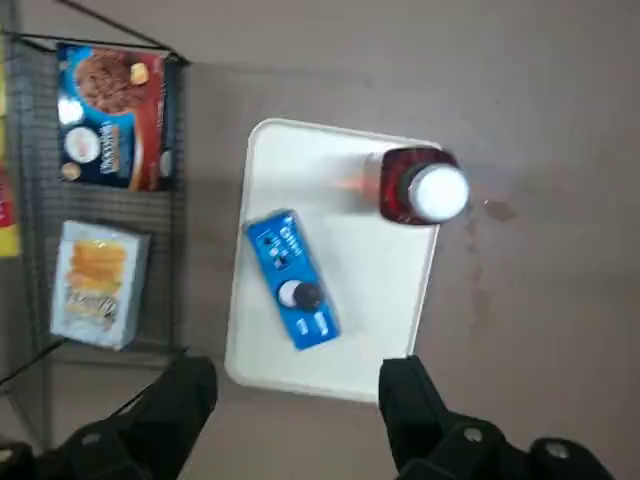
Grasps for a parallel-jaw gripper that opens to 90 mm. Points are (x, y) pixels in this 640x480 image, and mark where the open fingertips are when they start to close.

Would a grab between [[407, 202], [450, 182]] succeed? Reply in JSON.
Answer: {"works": false, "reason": "too_narrow"}

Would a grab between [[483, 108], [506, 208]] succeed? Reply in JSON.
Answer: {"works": false, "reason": "misses"}

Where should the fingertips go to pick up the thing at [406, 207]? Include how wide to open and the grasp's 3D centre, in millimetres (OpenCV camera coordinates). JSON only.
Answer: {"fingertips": [[376, 188], [479, 175]], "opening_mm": 81, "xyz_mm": [82, -49, 304]}

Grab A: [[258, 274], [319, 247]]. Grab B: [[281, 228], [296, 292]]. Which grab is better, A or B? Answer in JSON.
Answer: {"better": "A", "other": "too_narrow"}

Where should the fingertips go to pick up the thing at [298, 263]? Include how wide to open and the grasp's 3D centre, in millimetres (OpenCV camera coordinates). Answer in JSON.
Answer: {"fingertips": [[265, 288], [324, 267]], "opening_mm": 84, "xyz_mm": [-37, 45, 515]}

